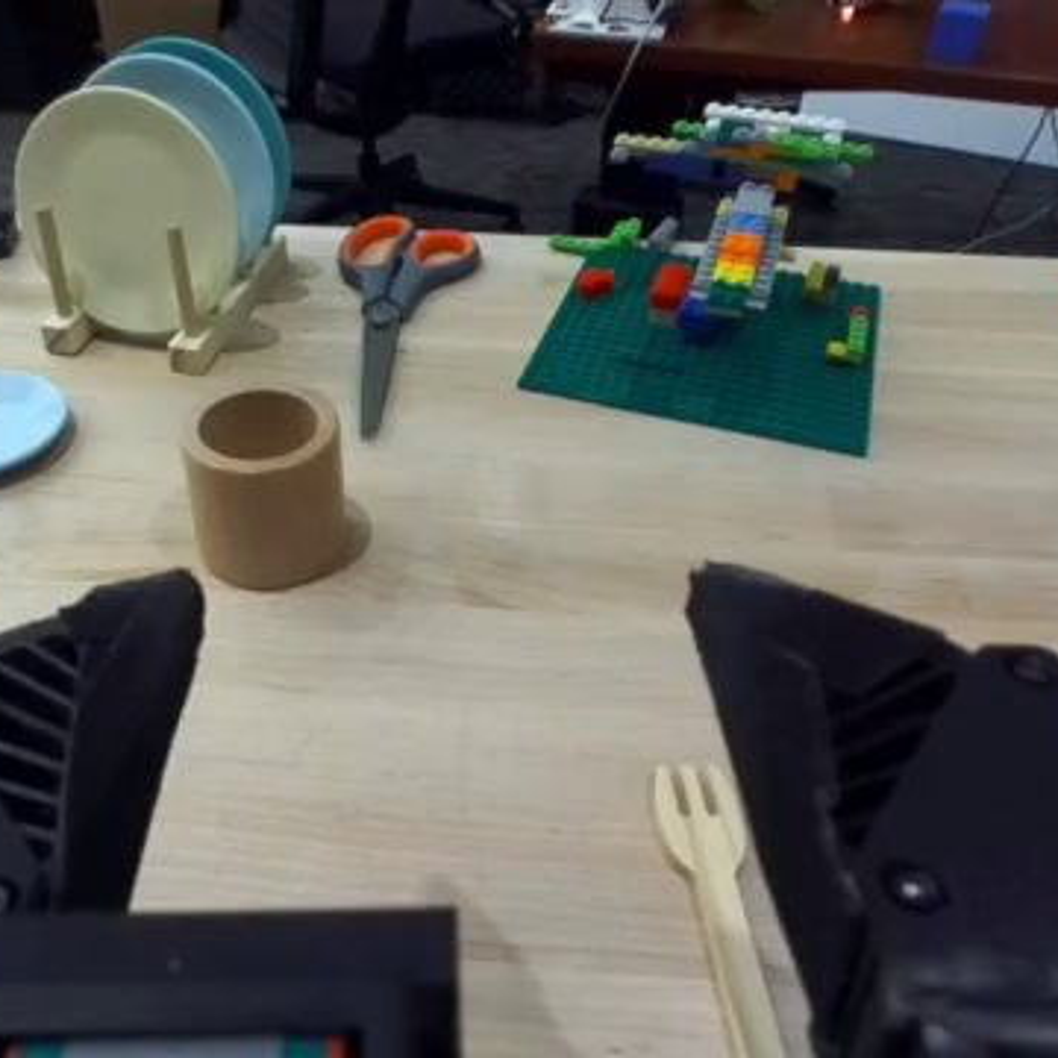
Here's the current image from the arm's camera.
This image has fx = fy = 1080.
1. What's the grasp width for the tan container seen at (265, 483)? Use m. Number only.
0.056
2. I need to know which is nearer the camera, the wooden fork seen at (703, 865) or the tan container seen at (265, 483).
wooden fork
